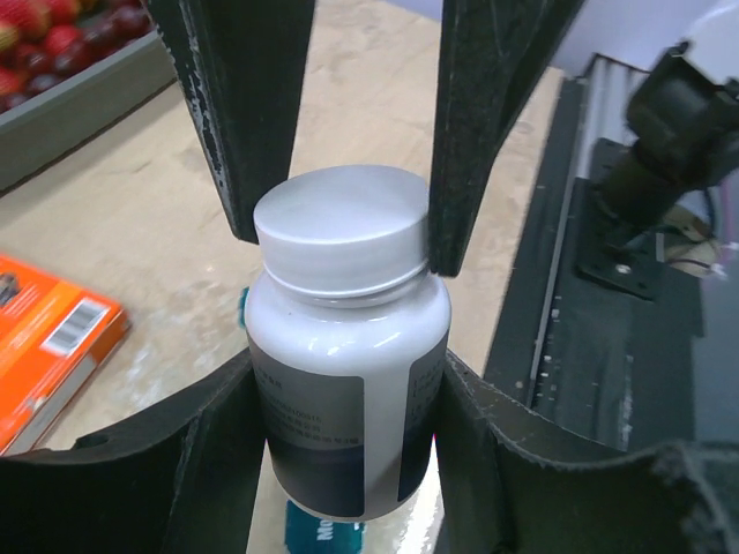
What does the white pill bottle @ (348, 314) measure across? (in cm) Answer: The white pill bottle @ (348, 314): about 4.6 cm.
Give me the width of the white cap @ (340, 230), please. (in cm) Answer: It's about 3.3 cm across.
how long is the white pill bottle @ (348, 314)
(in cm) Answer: 9.5 cm or so.
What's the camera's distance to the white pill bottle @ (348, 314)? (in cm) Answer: Roughly 9.2 cm.
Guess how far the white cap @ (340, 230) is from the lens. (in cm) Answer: The camera is 8.5 cm from the white cap @ (340, 230).
